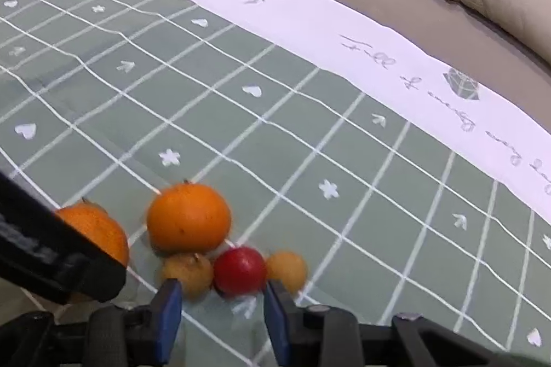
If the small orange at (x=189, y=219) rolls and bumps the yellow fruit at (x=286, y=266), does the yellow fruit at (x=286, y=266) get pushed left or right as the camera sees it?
Right.

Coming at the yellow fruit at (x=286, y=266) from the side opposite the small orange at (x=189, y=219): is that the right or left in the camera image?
Right.

